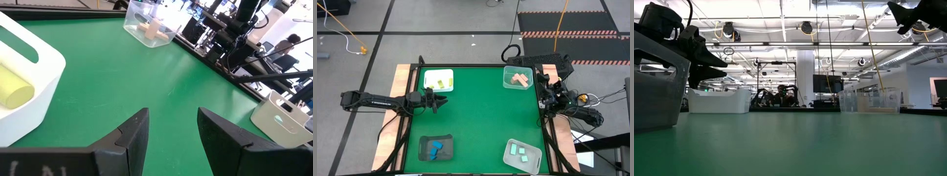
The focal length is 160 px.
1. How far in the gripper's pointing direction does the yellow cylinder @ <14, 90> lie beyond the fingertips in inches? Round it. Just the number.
2
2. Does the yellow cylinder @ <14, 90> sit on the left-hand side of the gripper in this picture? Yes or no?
Yes
